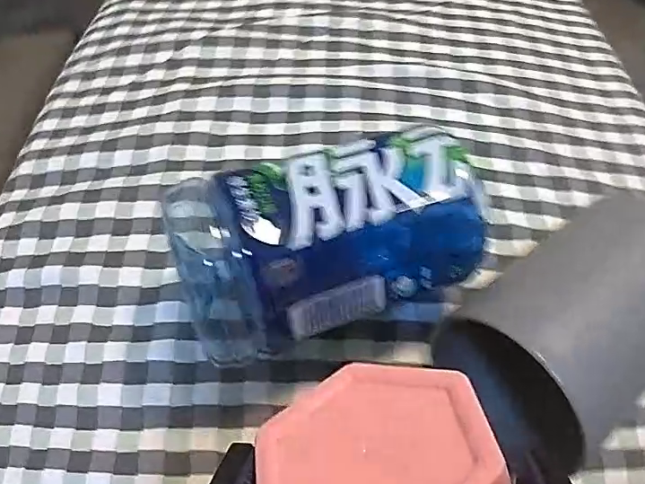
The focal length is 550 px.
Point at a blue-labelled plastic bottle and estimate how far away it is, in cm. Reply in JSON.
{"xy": [283, 250], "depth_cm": 16.7}
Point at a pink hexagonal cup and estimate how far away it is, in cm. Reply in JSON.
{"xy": [382, 481], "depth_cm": 10.1}
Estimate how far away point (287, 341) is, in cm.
18.6
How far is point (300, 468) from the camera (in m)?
0.106
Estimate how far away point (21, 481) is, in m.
0.175
